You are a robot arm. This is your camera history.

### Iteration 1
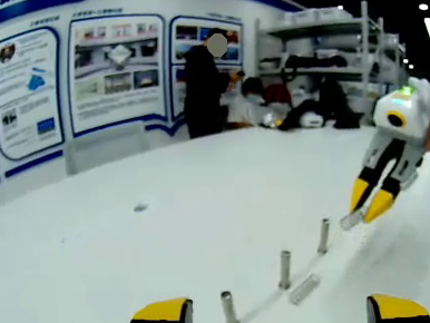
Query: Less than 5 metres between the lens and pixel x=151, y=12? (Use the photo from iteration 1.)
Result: Yep.

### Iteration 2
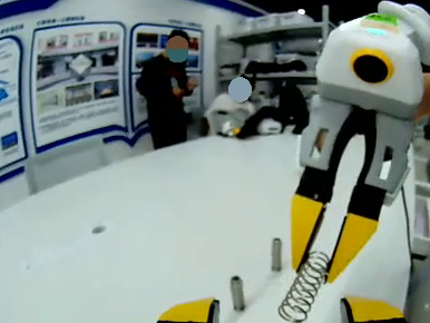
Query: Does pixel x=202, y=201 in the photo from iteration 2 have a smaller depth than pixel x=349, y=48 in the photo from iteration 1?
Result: Yep.
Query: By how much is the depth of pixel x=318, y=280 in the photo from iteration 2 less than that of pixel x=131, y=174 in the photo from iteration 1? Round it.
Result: 0.7 metres.
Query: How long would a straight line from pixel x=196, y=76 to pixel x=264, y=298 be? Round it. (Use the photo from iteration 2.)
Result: 2.8 metres.
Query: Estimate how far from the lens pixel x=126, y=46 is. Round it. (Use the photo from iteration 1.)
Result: 1.9 metres.
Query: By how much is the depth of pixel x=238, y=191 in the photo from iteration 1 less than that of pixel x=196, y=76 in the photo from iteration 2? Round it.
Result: 2.2 metres.
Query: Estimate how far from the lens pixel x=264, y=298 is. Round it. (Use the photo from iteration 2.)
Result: 0.3 metres.
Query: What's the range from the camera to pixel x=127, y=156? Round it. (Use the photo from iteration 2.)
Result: 2.4 metres.
